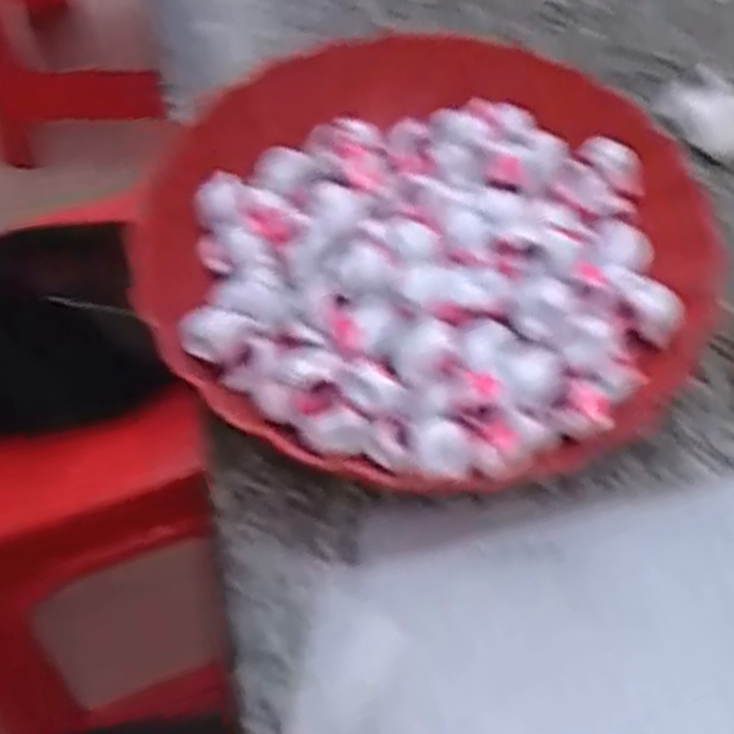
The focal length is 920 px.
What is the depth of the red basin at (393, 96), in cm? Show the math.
Edges: (129, 255), (724, 255)
Real size ≈ 27.0 cm
Apparent size = 724 − 129 = 595 px
Distance = focal length × real size ÷ apparent size = 920 × 27.0 ÷ 595 = 41.7 cm
